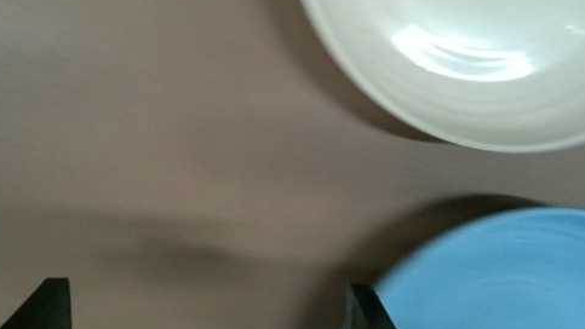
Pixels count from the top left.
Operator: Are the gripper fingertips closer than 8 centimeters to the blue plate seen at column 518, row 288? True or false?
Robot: False
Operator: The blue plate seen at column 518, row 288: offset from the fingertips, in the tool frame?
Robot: 14.6 centimeters to the right, 2.2 centimeters down, 6.1 centimeters forward
